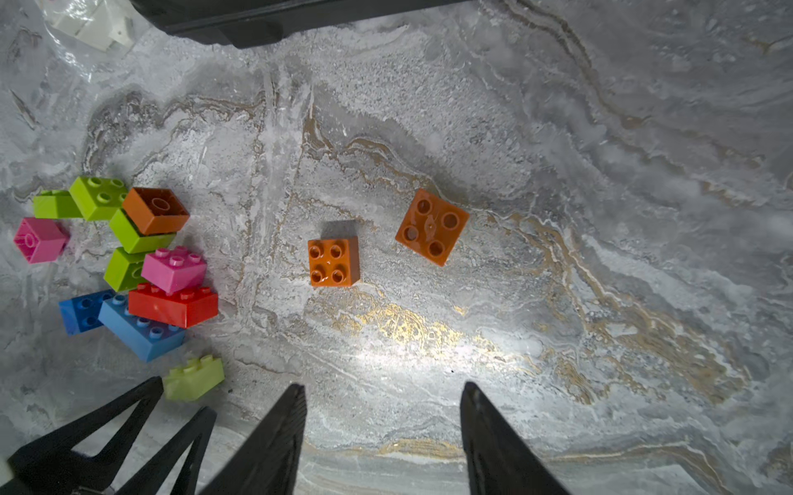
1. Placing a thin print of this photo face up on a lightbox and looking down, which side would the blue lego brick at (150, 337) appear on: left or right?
left
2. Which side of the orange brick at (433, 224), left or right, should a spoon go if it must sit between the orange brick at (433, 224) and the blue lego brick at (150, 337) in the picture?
left
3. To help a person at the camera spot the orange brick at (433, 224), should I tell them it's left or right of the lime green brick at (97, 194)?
right
